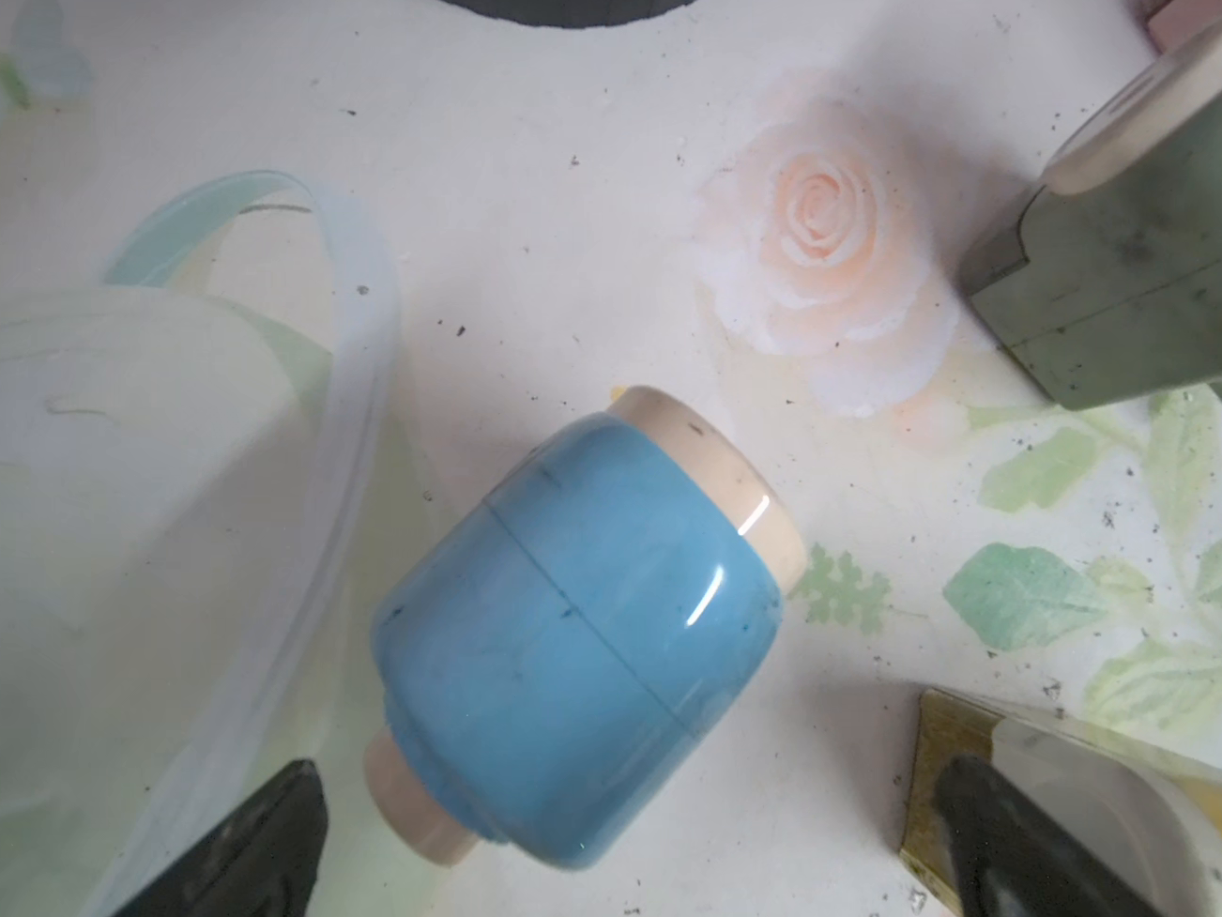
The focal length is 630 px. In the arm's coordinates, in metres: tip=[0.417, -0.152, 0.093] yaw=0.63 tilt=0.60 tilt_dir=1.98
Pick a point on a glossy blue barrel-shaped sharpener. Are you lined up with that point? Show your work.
Glossy blue barrel-shaped sharpener: pixel (580, 627)
Where the gripper would land if lowered straight down: (637, 784)
Gap right in the picture: about -0.010 m
Gap up in the picture: about 0.024 m
Picture right, in the arm's axes = (cos(yaw), sin(yaw)) = (cos(0.63), sin(0.63)) = (0.808, 0.589)
Picture up, in the arm's axes = (-sin(yaw), cos(yaw)) = (-0.589, 0.808)
Move = gap right * picture right + gap up * picture up = -0.010 * (0.808, 0.589) + 0.024 * (-0.589, 0.808) = (-0.022, 0.014) m
Goal = tip + move = (0.417, -0.152) + (-0.022, 0.014) = (0.395, -0.138) m
Length of the move = sqrt((-0.022)^2 + 0.014^2) = 0.026 m
Lined up (within 0.02 m)? 0.026 >= 0.02, so no
